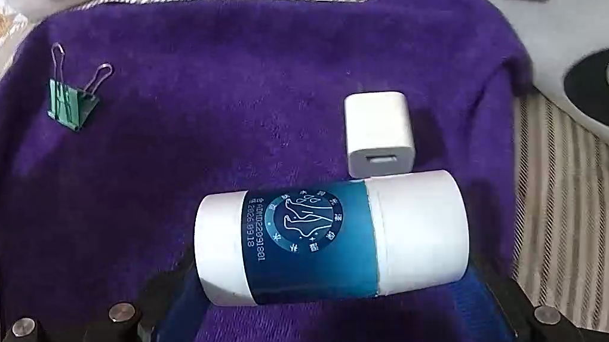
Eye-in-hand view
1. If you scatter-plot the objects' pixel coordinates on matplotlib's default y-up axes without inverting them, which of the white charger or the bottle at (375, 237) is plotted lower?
the white charger
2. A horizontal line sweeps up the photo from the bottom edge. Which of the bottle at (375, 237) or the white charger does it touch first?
the bottle
